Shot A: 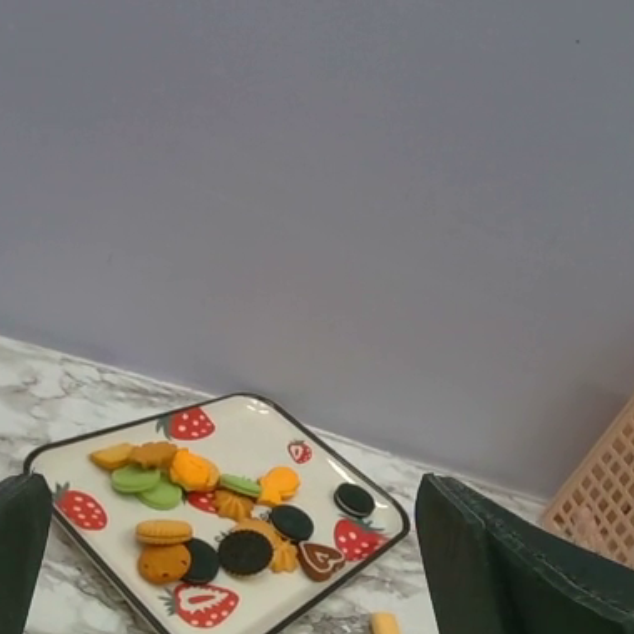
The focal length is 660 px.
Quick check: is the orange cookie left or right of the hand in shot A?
Left
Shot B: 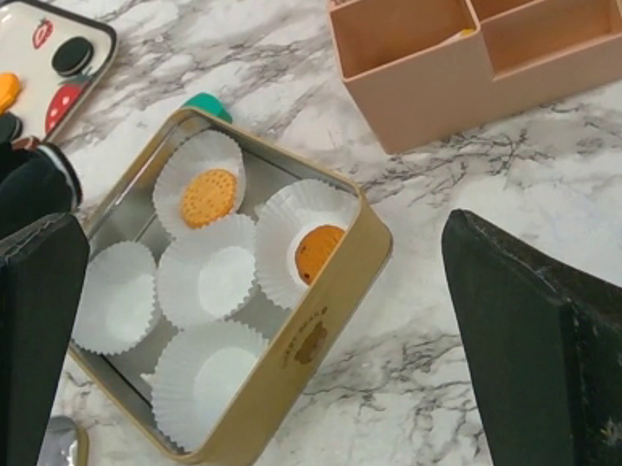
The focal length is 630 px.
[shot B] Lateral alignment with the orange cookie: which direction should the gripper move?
Left
